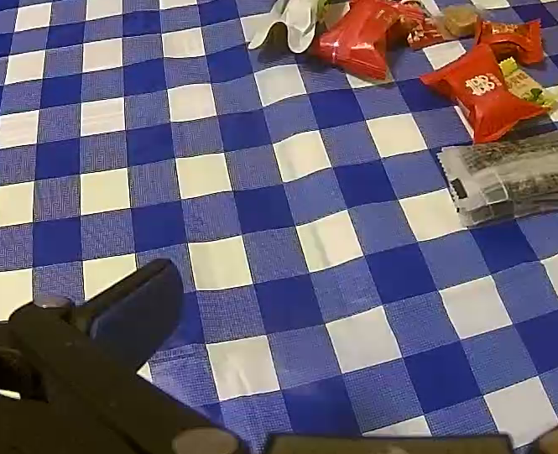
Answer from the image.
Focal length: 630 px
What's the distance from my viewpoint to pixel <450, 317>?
27.9 cm from the camera.
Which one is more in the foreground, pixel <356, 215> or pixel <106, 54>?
Pretty sure it's pixel <356, 215>.
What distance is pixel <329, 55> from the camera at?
Roughly 36.3 cm from the viewpoint.
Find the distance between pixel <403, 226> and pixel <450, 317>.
~5.4 cm
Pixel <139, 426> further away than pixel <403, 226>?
no
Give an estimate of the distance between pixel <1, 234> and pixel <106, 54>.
Straight line: 14.4 cm.
